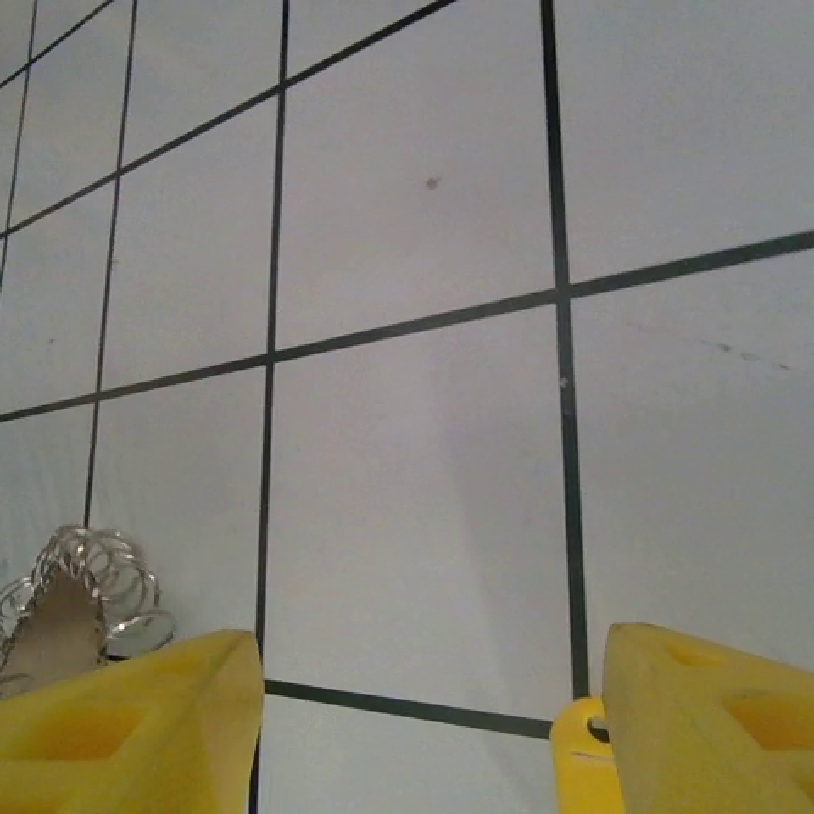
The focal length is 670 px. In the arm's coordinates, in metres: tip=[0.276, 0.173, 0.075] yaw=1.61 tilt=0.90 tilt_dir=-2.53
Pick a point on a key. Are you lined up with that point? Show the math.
Key: at (574, 740)
Spot straight below the gripper: (599, 632)
Gap right in the picture ≈ -0.004 m
Gap up in the picture ≈ -0.020 m
Picture right, in the arm's axes = (cos(yaw), sin(yaw)) = (cos(1.61), sin(1.61)) = (-0.039, 0.999)
Picture up, in the arm's axes = (-sin(yaw), cos(yaw)) = (-0.999, -0.039)
Move = gap right × picture right + gap up × picture up = -0.004 × (-0.039, 0.999) + (-0.020) × (-0.999, -0.039) = (0.020, -0.003) m
New position = tip + move = (0.276, 0.173) + (0.020, -0.003) = (0.296, 0.170) m
Length of the move = √(0.020² + (-0.003)²) = 0.02022 m
Lined up (within 0.02 m)? 0.02022 ≥ 0.02, so no
